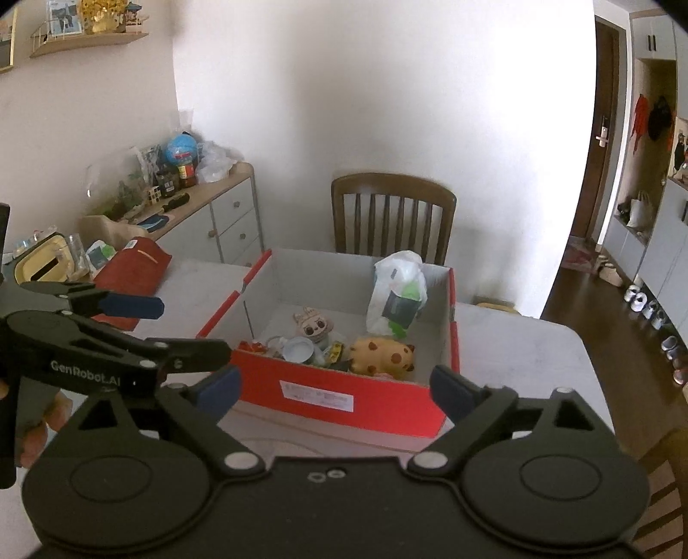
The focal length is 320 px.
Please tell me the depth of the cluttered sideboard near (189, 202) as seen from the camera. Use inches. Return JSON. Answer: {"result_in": 37.0}
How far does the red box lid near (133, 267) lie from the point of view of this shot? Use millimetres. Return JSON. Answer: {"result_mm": 565}
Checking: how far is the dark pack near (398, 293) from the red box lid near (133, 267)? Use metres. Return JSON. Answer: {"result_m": 0.530}
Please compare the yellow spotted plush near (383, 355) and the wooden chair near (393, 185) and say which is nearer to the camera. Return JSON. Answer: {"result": "yellow spotted plush"}
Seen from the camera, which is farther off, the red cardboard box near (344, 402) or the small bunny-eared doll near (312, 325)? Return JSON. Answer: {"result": "small bunny-eared doll"}
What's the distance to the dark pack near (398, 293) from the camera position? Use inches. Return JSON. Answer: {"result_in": 15.2}
